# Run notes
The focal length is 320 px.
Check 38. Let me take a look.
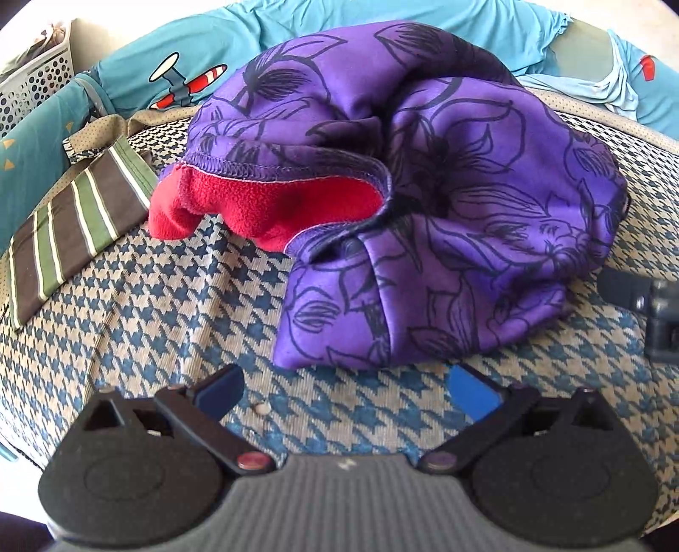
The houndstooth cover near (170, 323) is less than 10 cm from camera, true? No
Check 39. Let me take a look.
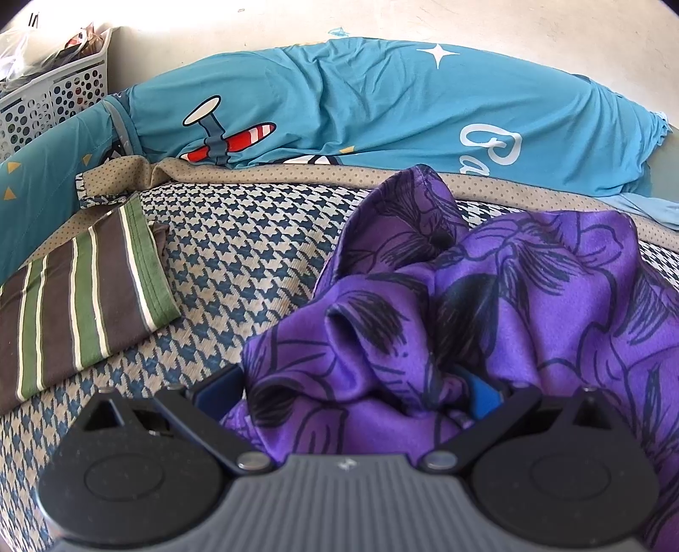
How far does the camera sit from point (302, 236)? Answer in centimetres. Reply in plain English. From the lens, point (302, 236) is about 28.3 cm away.
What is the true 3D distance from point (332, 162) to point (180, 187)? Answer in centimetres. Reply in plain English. Straight-line distance, point (332, 162) to point (180, 187): 22.1 cm.
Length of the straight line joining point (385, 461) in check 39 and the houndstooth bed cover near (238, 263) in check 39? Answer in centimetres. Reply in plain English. Point (385, 461) in check 39 and the houndstooth bed cover near (238, 263) in check 39 sit about 24.2 cm from each other.
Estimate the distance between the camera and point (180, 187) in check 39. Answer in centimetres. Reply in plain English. The photo places point (180, 187) in check 39 at a depth of 38.7 cm.
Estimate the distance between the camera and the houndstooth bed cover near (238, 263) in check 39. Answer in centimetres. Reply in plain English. From the lens, the houndstooth bed cover near (238, 263) in check 39 is about 27.0 cm away.
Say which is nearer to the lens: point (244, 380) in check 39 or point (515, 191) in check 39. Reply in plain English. Checking point (244, 380) in check 39 against point (515, 191) in check 39, the one with less depth is point (244, 380) in check 39.
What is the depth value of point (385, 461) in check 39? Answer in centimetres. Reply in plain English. The camera sees point (385, 461) in check 39 at a depth of 6.1 cm.
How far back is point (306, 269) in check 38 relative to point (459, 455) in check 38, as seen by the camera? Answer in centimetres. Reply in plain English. Relative to the camera, point (306, 269) in check 38 is deeper than point (459, 455) in check 38 by 11.2 cm.
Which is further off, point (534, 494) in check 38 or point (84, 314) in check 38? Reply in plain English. Measured from the camera, the farther of point (534, 494) in check 38 and point (84, 314) in check 38 is point (84, 314) in check 38.
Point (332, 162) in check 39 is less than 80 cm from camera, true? Yes
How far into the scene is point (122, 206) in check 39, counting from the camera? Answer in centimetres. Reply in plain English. The scene depth at point (122, 206) in check 39 is 29.3 cm.
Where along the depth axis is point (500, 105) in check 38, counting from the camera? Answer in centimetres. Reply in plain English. From where the picture was taken, point (500, 105) in check 38 is about 14.6 cm away.
